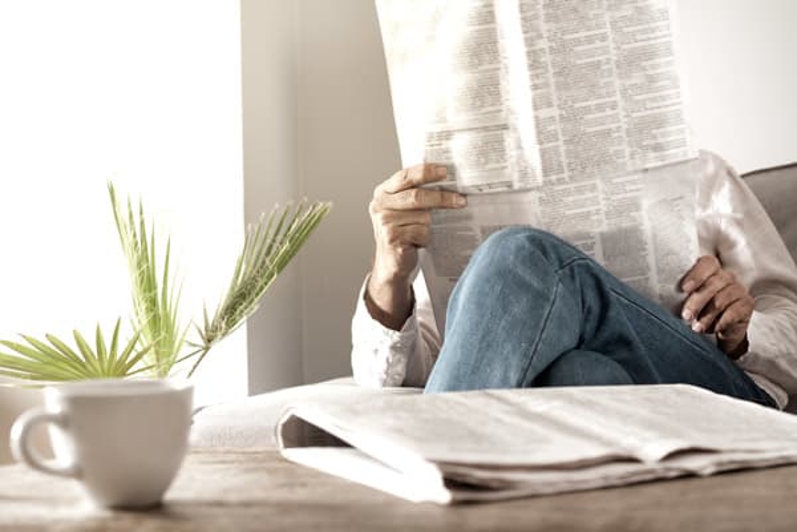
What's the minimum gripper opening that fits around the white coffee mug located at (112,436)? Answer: 11.1 centimetres
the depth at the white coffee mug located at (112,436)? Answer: 99.0 centimetres
